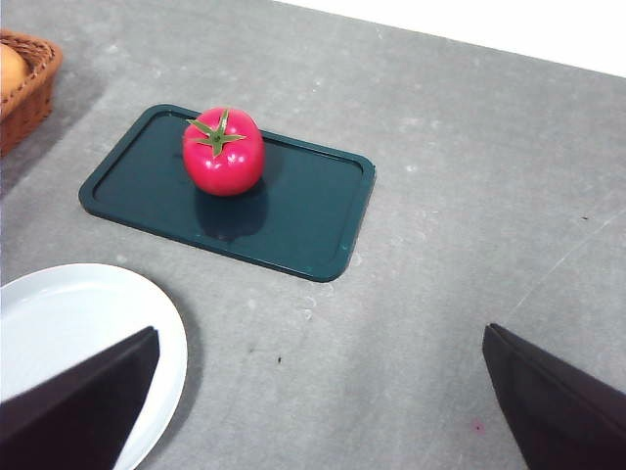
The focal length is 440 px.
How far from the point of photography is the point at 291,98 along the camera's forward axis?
21.69 inches

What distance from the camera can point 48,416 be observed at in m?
0.081

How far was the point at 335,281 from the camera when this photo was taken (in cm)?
40.2

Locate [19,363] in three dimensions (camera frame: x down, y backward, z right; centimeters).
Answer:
(9.9, -33.6, -22.9)

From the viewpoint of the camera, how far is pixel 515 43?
64.2cm

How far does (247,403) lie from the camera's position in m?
0.334

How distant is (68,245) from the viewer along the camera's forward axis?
40.4 centimetres

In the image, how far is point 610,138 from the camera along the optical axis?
550 millimetres

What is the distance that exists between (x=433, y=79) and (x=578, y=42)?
21.6cm

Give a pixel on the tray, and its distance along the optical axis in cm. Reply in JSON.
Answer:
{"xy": [293, 215], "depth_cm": 43.7}

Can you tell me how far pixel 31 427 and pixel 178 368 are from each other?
0.899ft

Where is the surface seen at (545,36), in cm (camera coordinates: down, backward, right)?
(-27.7, -62.4, 31.6)

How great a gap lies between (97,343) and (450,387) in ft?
0.923

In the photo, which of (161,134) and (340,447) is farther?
(161,134)

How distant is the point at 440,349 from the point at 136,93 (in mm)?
449

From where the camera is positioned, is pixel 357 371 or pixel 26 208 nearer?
pixel 357 371

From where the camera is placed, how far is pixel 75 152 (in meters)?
0.471

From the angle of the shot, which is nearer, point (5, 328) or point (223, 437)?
point (223, 437)
